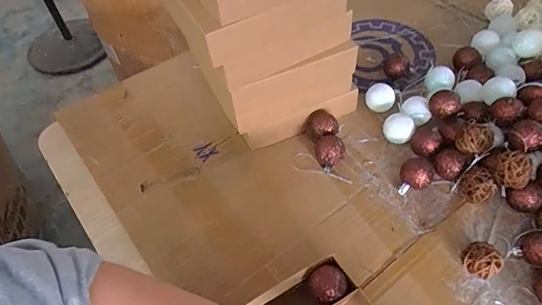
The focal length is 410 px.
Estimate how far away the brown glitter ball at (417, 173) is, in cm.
48.3
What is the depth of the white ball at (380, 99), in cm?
56.1
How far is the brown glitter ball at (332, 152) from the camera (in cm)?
50.9
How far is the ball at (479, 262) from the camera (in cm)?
41.6
